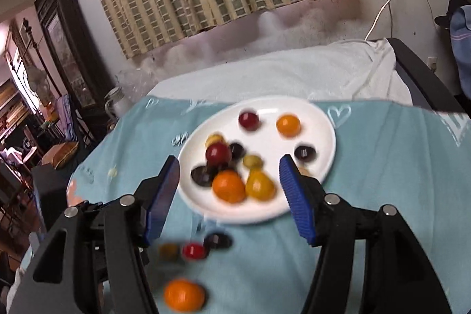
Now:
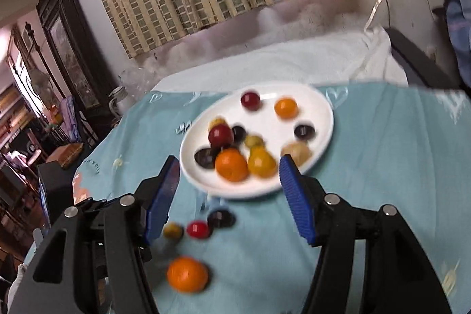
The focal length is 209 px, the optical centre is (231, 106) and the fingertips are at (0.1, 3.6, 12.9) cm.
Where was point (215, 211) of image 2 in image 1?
[212, 234]
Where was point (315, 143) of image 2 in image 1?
[316, 165]
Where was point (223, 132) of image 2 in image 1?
[221, 151]
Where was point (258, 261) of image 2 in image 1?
[254, 283]
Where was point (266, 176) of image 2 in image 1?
[265, 199]
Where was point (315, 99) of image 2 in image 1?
[317, 117]
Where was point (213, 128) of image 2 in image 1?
[211, 146]
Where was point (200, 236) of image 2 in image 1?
[197, 258]
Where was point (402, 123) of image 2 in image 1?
[406, 142]
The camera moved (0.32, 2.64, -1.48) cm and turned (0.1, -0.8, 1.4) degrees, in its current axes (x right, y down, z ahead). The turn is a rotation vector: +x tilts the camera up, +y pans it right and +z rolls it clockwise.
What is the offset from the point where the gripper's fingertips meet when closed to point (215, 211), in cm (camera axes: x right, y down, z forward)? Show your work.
In image 1: (212, 234)
Lens distortion: too large to triangulate
Estimated depth ≈ 23.9 cm
Right of the camera ≈ -2.0 cm
Down from the camera ≈ 13.3 cm
From the fingertips = (right, down, depth) - fingertips = (-2.0, 13.3, 23.9) - (0.1, 3.6, 12.9) = (-2.1, 9.7, 11.0) cm
Between the fingers? no
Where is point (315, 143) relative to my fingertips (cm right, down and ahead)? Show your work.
In image 1: (316, 165)
Lens distortion: too large to triangulate
Estimated depth ≈ 27.6 cm
Right of the camera ≈ 11.9 cm
Down from the camera ≈ 5.2 cm
From the fingertips = (right, down, depth) - fingertips = (11.9, 5.2, 27.6) - (0.1, 3.6, 12.9) = (11.8, 1.6, 14.7) cm
Between the fingers? no
